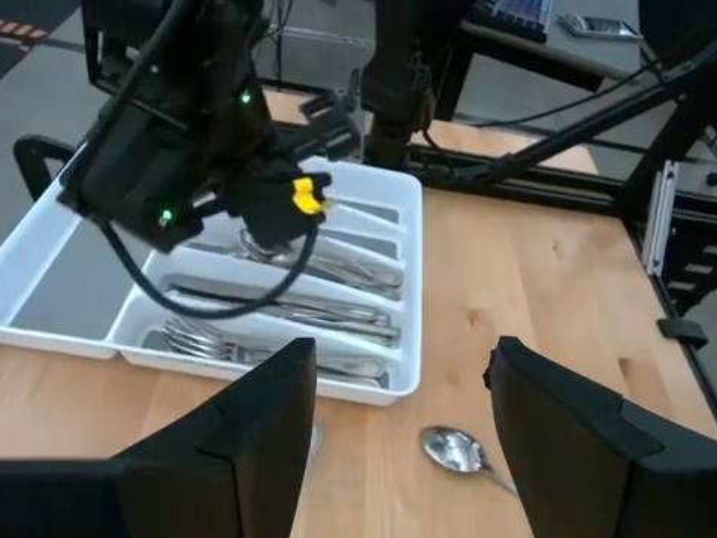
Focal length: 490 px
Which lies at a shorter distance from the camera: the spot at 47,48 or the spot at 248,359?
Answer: spot at 248,359
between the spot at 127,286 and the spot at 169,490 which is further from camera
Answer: spot at 127,286
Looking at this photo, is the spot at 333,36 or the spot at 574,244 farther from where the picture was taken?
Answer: spot at 333,36
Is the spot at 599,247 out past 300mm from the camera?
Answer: Yes.
